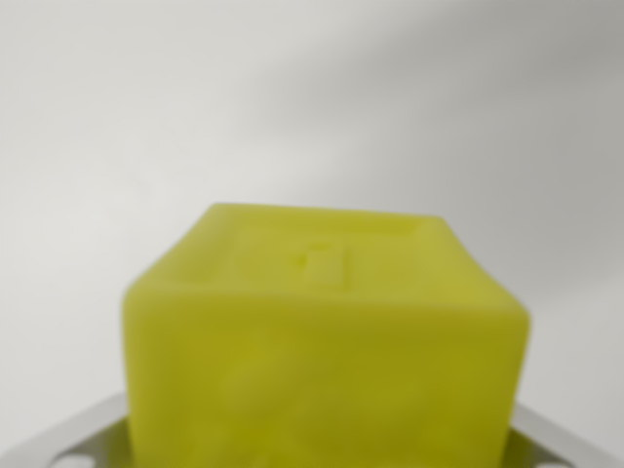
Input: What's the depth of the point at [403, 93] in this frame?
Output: Around 349 mm.
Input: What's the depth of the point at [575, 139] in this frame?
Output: Around 358 mm.
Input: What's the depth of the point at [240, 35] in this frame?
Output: Around 340 mm.
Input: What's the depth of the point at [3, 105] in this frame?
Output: Around 355 mm.
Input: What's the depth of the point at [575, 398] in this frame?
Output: Around 421 mm.
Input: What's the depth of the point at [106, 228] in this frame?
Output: Around 381 mm.
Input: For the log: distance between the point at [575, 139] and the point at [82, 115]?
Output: That's roughly 355 mm.
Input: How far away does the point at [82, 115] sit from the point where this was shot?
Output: About 356 mm.
